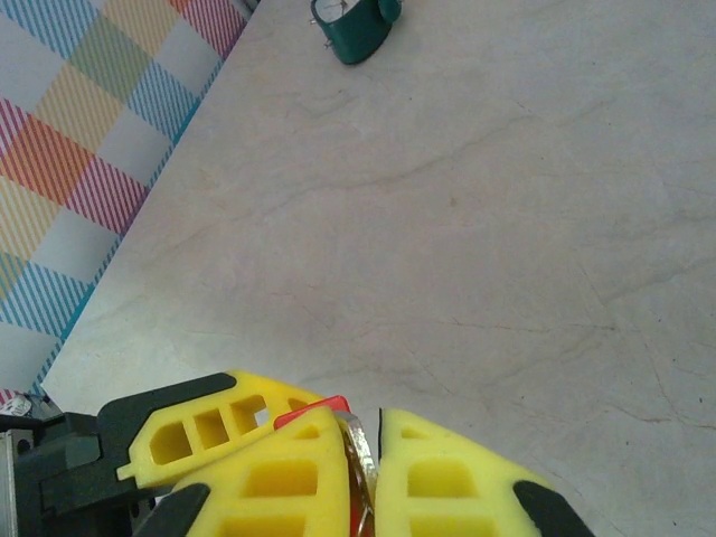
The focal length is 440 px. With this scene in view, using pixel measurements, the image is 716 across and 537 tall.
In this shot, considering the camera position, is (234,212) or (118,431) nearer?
(118,431)

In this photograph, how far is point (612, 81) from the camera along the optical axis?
0.329m

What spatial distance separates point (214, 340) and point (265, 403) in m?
0.326

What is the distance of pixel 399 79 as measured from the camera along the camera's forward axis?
1.503 ft

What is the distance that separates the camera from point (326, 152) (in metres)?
0.474

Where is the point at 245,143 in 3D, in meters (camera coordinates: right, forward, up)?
(-0.139, 0.569, 0.164)

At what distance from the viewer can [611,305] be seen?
268 mm

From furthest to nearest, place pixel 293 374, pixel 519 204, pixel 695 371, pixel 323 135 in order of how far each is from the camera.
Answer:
pixel 323 135 → pixel 293 374 → pixel 519 204 → pixel 695 371

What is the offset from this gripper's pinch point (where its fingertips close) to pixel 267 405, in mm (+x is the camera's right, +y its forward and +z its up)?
(-28, 47, -8)

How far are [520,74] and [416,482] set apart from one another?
39.2 cm

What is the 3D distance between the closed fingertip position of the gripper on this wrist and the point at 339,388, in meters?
0.260

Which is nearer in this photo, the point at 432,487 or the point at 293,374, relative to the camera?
the point at 432,487

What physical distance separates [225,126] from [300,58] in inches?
5.48

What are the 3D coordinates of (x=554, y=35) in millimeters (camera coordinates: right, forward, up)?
(174, 376, 203)

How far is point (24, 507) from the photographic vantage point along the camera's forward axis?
113 mm

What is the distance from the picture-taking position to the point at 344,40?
48.2 cm

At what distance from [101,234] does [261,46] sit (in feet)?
1.225

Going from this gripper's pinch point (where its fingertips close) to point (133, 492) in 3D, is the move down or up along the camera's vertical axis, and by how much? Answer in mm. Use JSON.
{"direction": "down", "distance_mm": 26}

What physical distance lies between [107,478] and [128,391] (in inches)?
16.59

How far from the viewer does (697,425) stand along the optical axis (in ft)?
0.737

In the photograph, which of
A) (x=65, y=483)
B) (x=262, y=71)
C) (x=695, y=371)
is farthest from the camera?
(x=262, y=71)

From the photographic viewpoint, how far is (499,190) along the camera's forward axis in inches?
13.47

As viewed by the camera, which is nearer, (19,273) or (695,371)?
(695,371)

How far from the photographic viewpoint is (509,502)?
5.8cm

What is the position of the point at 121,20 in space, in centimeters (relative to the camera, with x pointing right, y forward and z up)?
(-33.4, 62.8, 36.0)

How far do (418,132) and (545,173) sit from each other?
13.2 centimetres

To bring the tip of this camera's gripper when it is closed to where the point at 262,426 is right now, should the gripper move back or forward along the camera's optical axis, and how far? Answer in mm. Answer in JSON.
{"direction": "forward", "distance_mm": 44}
